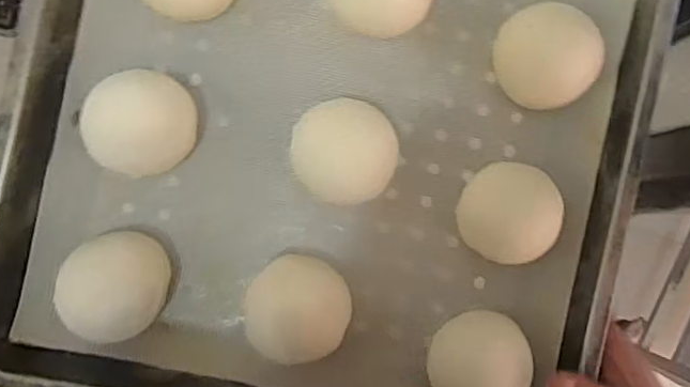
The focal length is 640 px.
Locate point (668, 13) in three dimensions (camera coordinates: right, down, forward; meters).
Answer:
(0.207, -0.115, 0.396)

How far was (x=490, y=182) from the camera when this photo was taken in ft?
1.385

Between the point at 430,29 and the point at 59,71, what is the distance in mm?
248

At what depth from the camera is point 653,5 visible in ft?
1.315

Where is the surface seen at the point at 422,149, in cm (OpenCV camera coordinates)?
(5.4, -3.1, 44.6)

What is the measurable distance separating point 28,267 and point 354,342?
22.2 cm

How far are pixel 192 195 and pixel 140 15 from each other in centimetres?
12.7

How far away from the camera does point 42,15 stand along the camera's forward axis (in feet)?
1.330

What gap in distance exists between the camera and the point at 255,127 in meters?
0.452

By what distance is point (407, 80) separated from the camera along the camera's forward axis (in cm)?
44.3

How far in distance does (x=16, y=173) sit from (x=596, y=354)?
0.381m

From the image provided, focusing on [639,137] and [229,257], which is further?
[229,257]

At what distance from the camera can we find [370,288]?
45.0 centimetres

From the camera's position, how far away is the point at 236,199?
454mm

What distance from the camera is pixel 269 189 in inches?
17.86

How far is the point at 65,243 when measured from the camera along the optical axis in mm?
455

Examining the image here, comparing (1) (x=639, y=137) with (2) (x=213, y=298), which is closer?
(1) (x=639, y=137)

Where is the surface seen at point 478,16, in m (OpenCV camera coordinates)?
(0.095, -0.125, 0.448)

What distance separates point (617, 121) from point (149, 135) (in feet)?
1.001

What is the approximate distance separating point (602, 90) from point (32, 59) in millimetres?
368

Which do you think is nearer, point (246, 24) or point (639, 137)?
point (639, 137)
